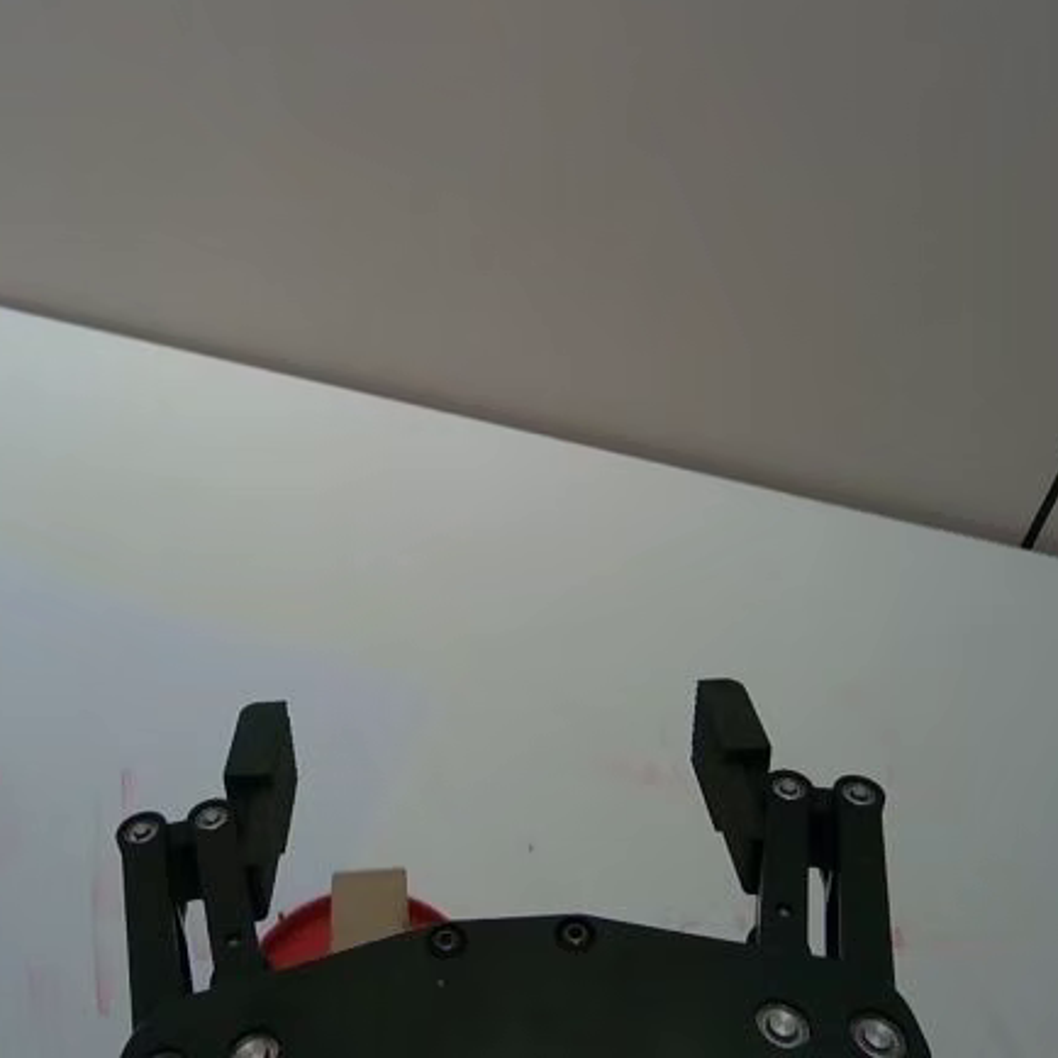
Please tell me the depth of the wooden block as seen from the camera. 21.2 cm
